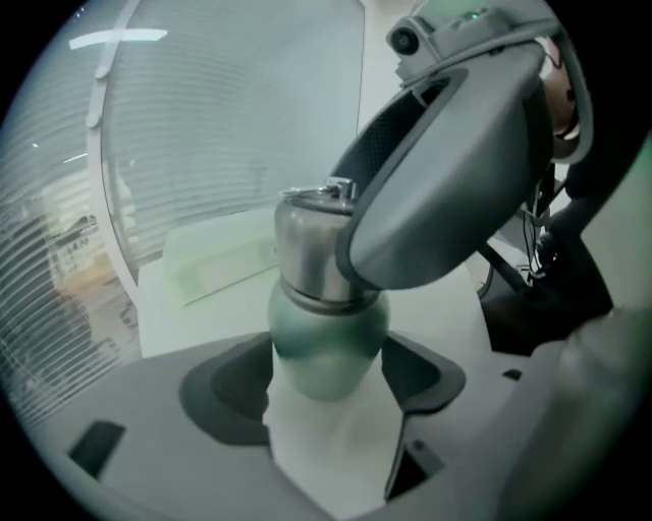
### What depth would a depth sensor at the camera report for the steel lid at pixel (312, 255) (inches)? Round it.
2 in

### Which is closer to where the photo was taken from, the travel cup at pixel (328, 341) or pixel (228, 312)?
the travel cup at pixel (328, 341)

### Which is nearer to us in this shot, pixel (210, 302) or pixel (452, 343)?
pixel (452, 343)

